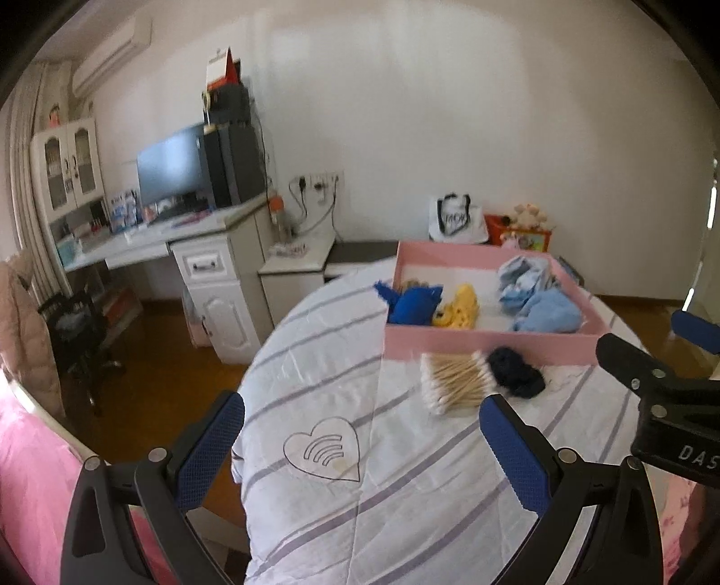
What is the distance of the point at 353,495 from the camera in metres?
0.209

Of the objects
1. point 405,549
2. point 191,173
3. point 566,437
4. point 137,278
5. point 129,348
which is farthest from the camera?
point 137,278

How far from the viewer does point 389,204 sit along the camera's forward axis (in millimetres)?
1397

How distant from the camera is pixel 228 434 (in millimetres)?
88

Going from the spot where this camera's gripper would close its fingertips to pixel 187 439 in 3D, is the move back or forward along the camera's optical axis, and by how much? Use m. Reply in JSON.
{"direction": "back", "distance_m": 0.062}

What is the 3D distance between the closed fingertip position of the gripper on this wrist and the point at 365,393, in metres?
0.168

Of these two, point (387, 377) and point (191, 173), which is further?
point (191, 173)

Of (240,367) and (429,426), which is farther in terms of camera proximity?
(240,367)

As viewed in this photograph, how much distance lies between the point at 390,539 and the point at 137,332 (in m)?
2.261

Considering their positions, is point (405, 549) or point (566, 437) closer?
point (405, 549)

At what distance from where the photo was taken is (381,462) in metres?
0.230

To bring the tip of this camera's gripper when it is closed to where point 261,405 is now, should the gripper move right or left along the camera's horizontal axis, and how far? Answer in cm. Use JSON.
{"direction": "left", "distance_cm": 11.0}

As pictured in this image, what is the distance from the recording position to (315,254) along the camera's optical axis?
1308 mm

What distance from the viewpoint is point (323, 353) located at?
34.6cm

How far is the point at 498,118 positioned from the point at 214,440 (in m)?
1.614

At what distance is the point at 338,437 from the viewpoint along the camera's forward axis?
0.256 m

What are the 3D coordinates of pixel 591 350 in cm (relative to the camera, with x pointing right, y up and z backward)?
(29.6, -4.6, -27.2)

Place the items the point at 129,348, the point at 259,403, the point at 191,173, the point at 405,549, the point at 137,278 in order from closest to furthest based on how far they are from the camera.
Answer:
the point at 405,549
the point at 259,403
the point at 191,173
the point at 129,348
the point at 137,278

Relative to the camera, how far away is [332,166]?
1294 millimetres

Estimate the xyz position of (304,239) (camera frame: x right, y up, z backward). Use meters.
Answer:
(-0.302, 0.406, -1.458)

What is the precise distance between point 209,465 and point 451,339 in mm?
275

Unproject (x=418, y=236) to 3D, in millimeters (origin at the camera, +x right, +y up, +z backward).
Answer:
(312, 434, -1485)

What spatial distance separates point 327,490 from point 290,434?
71 mm

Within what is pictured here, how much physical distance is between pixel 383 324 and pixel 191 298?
119.3 centimetres

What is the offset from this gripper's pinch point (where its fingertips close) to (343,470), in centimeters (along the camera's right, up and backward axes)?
(-1.6, -10.6, -9.8)

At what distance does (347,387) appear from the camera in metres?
0.300

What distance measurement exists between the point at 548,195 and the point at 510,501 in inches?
65.54
